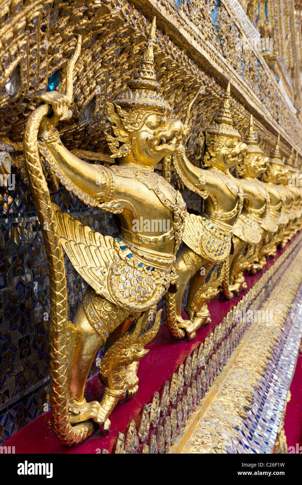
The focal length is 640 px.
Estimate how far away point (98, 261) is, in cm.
155.8
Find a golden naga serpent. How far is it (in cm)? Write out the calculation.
Position in the image: (55, 271)
Opposite edges: (64, 442), (79, 35)
Apparent size = sqrt((79 - 64)**2 + (442 - 35)**2) = 407 px
Actual size ~ 90.0 cm
Depth = focal length * actual size / apparent size = 640 * 90.0 / 407 = 141.5 cm
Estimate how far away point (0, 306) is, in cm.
156.1
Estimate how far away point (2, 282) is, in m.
1.566
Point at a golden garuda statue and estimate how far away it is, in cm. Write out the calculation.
Position in the image: (105, 256)
Opposite edges: (85, 437), (152, 23)
Apparent size = sqrt((152 - 85)**2 + (437 - 23)**2) = 419 px
Actual size ~ 102.3 cm
Depth = focal length * actual size / apparent size = 640 * 102.3 / 419 = 156.3 cm
